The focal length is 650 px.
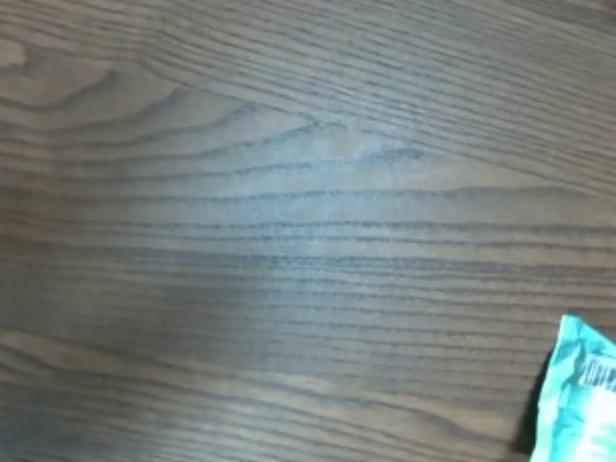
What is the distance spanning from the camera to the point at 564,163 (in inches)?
13.18

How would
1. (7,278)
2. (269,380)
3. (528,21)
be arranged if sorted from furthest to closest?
(528,21) → (269,380) → (7,278)

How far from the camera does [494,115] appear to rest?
326 mm

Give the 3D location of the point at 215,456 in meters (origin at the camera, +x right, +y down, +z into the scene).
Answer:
(-0.043, 0.105, 0.302)

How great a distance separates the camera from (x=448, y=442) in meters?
0.326

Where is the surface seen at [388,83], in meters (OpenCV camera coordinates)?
(0.038, -0.071, 0.315)

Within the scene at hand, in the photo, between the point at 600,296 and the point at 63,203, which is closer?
the point at 63,203

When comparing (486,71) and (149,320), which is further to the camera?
(486,71)

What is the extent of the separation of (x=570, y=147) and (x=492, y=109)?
0.047 metres

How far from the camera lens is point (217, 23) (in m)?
0.298

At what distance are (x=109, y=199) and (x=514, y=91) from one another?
204mm

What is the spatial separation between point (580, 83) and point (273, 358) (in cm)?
20.9

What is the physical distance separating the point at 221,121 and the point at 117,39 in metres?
0.058

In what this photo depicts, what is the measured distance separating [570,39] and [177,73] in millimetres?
199

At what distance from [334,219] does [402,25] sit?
10.0 cm

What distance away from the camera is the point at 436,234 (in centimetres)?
32.1

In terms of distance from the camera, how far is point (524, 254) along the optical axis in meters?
0.331

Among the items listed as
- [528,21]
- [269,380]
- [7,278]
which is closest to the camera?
[7,278]

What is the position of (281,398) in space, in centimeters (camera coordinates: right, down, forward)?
(-1.3, 7.9, 30.8)

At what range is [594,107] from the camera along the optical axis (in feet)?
1.107

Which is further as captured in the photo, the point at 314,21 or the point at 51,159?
the point at 314,21

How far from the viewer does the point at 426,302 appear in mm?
321

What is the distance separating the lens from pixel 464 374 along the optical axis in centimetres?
32.6
